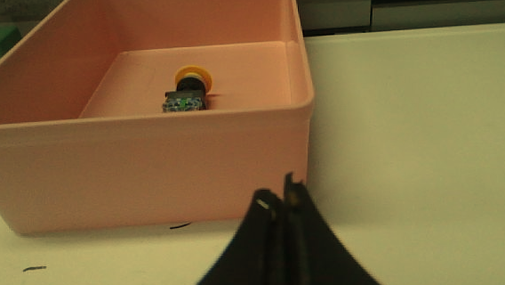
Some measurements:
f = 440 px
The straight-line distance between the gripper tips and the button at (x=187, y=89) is 32.9 centimeters.
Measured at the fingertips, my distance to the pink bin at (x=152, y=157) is 18.6 centimeters.
